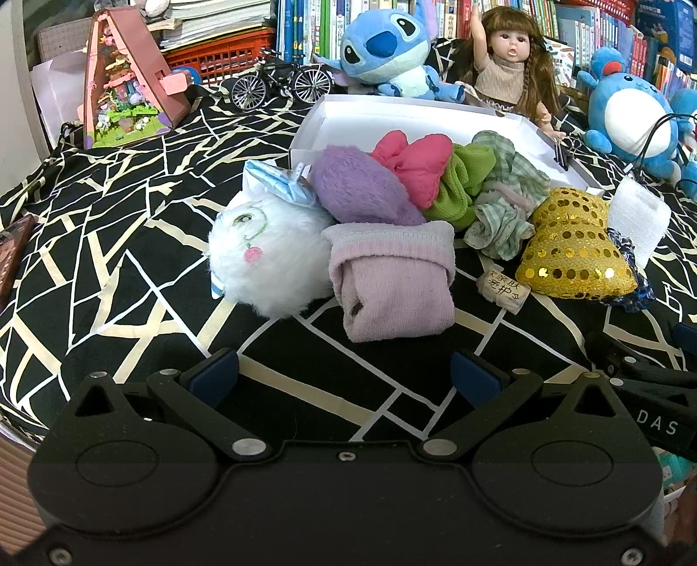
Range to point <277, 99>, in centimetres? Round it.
51

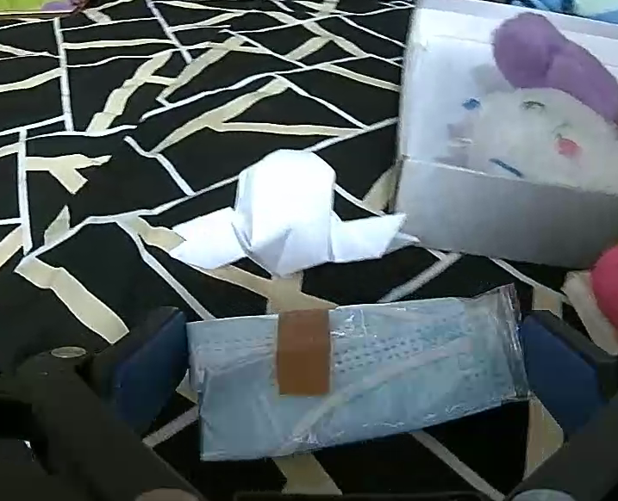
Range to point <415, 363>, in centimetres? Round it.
14

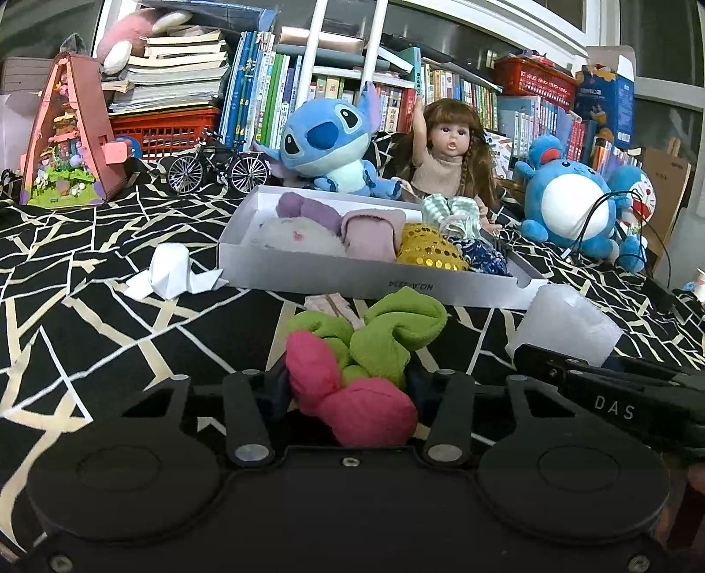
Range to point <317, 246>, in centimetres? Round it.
26

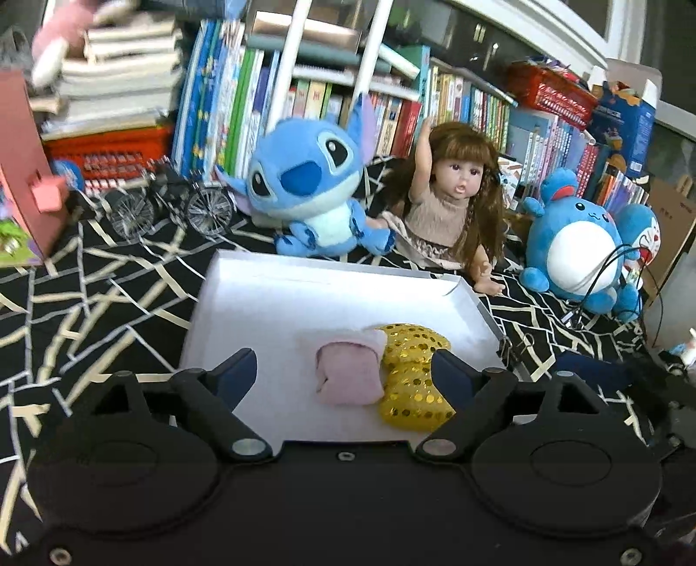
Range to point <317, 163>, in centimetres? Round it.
35

